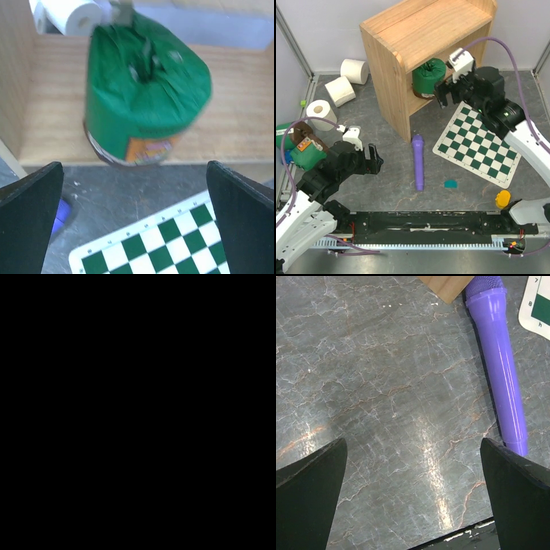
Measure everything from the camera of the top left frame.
1. Which one's further back, the green canister @ column 147, row 86 or the surface at column 257, row 102?
the surface at column 257, row 102
2. Calculate the distance from the green canister @ column 147, row 86 to the surface at column 271, row 259. Answer in centimetres.
14.7 cm
3. How far is the surface at column 271, row 259 from where the picture was taken (centimetres)?
7.8 cm
4. Estimate the camera's range to the surface at column 173, row 16. Answer in centimetres.
54.8 cm
5. Figure out whether the surface at column 128, row 234 or the surface at column 30, row 86 is nearer the camera.
the surface at column 30, row 86
6. Note to self: check how much farther the surface at column 257, row 40 is from the camera than the surface at column 21, row 213. Answer in centimetres.
38.1 cm
